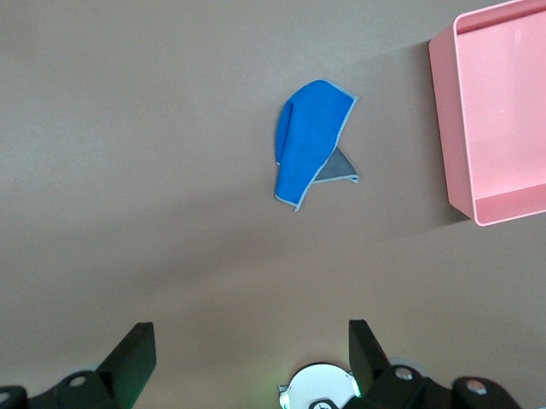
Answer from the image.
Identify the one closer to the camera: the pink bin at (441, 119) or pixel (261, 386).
The pink bin at (441, 119).
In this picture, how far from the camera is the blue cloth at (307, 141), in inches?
22.4in.
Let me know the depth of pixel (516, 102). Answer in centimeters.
57.7cm.
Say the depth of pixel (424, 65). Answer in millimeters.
566mm.
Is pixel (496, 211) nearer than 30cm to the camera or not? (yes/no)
No.
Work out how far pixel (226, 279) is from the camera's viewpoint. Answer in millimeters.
664mm.
